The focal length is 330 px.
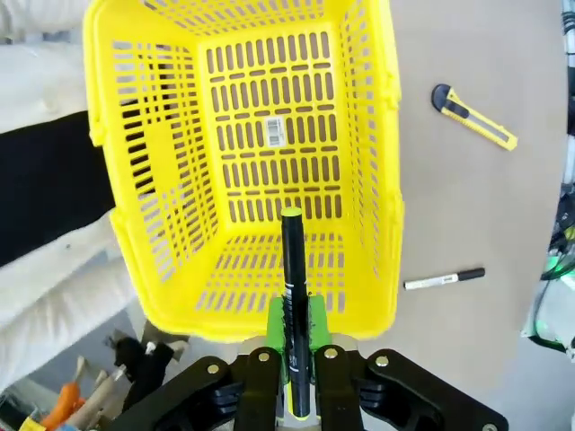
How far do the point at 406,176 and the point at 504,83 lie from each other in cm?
19.9

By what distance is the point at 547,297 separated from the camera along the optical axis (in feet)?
1.873

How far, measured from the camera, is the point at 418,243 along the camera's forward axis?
45.0 centimetres

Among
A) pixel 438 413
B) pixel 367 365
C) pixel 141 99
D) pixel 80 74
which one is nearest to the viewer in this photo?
pixel 438 413

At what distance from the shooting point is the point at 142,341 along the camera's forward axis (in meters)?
1.920

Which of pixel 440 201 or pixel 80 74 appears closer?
pixel 80 74

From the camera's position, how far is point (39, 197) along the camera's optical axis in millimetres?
295

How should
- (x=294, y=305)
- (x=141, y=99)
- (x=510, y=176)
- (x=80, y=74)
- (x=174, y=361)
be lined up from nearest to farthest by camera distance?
(x=294, y=305), (x=141, y=99), (x=80, y=74), (x=510, y=176), (x=174, y=361)

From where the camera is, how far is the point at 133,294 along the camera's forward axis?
501 millimetres

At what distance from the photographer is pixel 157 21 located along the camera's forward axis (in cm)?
27.9

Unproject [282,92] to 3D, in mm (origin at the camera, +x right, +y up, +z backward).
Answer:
(-4, 161, -394)

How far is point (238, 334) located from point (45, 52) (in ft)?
1.404

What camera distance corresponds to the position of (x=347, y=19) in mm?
287

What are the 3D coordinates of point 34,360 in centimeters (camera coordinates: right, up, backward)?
(-35.2, -19.8, -32.5)

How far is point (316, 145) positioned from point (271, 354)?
1.128 feet

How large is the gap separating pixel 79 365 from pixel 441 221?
2.860 m

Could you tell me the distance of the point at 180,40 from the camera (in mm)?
343

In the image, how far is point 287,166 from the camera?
43.0cm

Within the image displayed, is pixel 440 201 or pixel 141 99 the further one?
pixel 440 201

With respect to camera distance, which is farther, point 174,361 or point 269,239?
point 174,361

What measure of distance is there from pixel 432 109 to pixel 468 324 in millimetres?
372

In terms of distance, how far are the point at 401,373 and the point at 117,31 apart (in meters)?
0.338

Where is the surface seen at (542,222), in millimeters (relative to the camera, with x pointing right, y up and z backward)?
(409, -5, -405)
